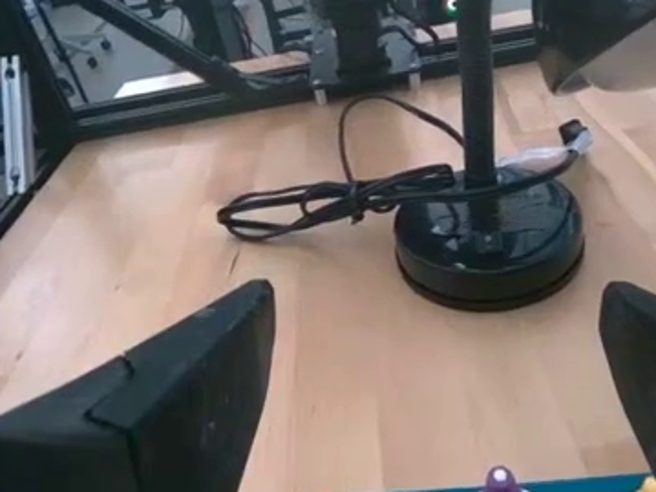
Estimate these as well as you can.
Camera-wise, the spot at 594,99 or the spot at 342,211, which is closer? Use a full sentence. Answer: Depth-wise, of the spot at 594,99 and the spot at 342,211, the nearer is the spot at 342,211.
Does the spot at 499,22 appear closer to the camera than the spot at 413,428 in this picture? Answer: no
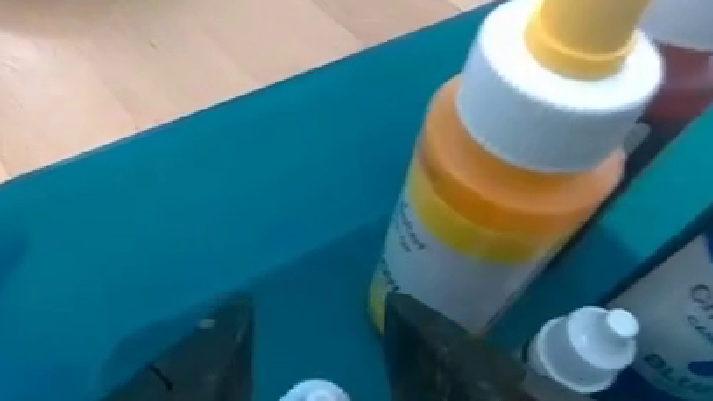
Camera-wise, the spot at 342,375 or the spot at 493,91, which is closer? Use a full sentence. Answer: Depth-wise, of the spot at 342,375 and the spot at 493,91, the nearer is the spot at 493,91.
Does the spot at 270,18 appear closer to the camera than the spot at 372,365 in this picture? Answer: no
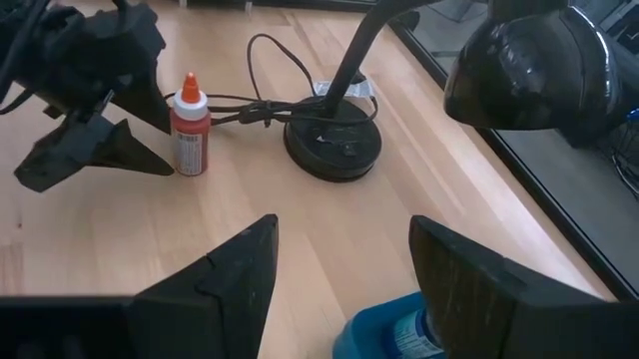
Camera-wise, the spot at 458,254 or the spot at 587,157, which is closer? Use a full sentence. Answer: Depth-wise, of the spot at 458,254 and the spot at 587,157, the nearer is the spot at 458,254.
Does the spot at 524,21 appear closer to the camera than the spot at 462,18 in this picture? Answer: yes
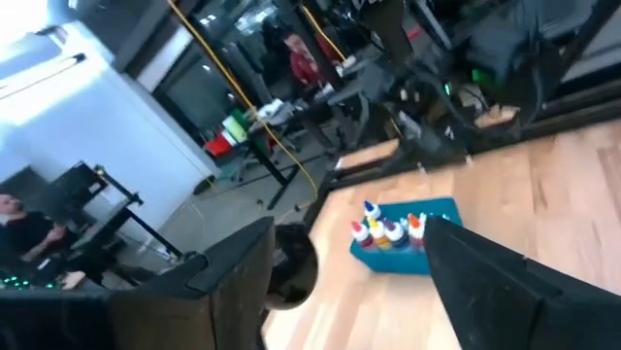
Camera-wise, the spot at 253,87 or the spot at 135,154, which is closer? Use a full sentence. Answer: Depth-wise, of the spot at 253,87 and the spot at 135,154, the nearer is the spot at 253,87.
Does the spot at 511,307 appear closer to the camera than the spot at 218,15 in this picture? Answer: yes
